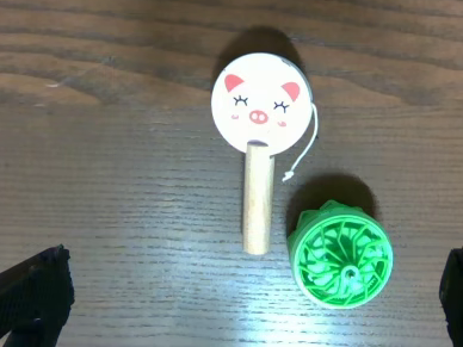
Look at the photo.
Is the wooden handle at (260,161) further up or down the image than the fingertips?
up
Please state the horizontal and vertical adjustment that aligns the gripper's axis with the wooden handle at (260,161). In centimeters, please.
right by 0.5 cm, then down by 2.4 cm
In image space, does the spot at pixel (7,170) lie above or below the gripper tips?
above
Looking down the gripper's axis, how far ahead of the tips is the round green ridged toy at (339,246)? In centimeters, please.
about 7.6 cm
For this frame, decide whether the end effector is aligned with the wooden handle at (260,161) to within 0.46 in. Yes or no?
no
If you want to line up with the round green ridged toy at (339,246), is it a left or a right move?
right
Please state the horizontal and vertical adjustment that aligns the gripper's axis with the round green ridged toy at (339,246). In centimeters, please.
right by 4.4 cm, then down by 6.1 cm
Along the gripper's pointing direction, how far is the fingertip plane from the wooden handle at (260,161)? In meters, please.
about 0.095 m
